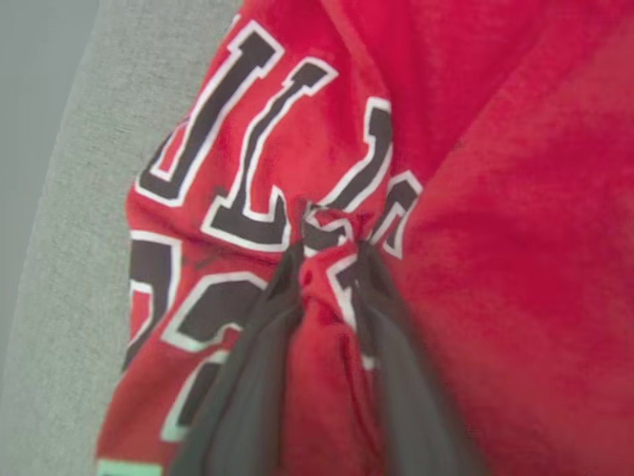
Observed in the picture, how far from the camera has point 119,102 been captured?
145 mm

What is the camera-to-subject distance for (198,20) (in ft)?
0.417

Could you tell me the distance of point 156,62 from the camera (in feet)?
0.448

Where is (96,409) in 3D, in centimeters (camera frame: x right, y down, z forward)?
(-9.2, 7.2, 14.1)

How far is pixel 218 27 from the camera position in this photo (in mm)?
123

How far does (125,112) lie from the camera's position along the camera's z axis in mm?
143

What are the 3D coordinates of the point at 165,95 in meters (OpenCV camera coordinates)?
(-0.062, -0.058, 0.133)

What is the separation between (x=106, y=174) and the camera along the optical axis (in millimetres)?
144

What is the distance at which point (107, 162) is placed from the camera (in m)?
0.145

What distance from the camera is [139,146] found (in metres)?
0.137

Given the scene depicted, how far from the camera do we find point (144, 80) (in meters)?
0.139
